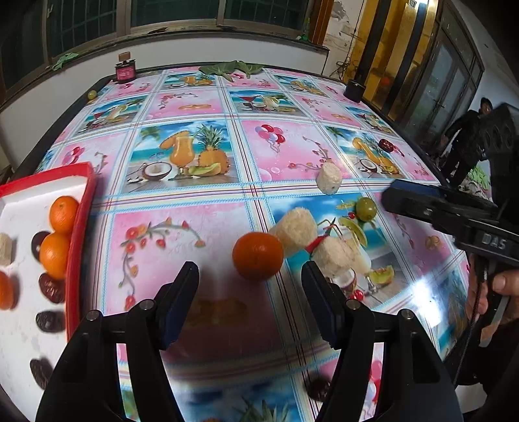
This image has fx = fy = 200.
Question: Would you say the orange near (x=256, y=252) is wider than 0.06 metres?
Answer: no

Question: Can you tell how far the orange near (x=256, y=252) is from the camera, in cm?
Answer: about 12.4 centimetres

